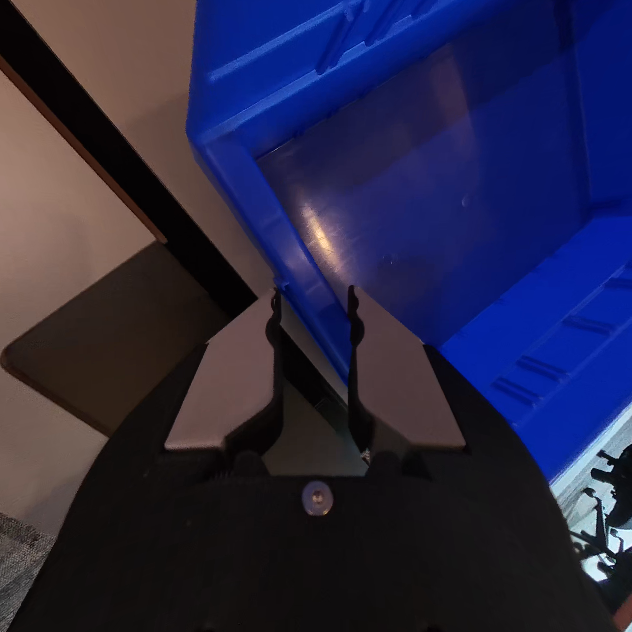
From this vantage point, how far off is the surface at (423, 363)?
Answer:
9 centimeters.
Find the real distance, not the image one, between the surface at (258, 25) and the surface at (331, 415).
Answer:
21 centimeters.
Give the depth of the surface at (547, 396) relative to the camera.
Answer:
16 centimeters.
